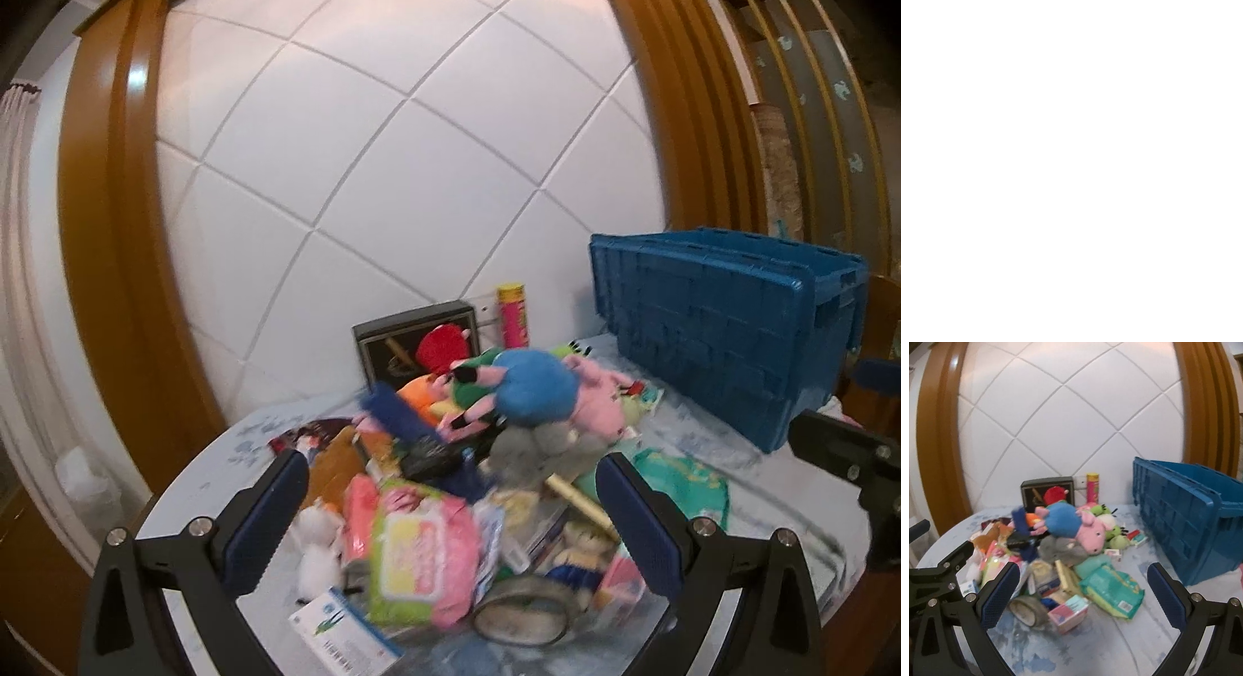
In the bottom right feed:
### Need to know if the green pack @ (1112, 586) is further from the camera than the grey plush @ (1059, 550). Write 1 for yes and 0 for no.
0

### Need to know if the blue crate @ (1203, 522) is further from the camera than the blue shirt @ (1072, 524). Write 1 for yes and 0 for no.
0

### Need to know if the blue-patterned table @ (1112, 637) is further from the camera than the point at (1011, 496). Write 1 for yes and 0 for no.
0

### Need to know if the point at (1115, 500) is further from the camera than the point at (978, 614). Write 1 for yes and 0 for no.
1

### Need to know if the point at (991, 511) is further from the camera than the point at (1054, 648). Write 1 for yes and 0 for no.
1

